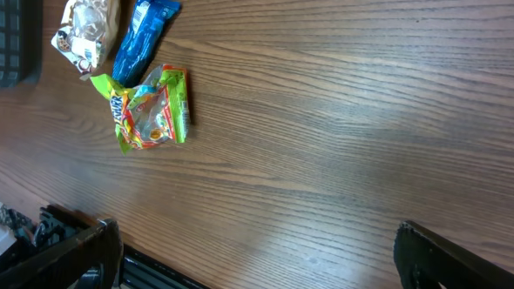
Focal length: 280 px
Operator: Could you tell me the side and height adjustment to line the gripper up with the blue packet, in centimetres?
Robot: 14.3 cm to the left; 6.2 cm up.
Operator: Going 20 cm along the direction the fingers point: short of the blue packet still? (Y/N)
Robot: Y.
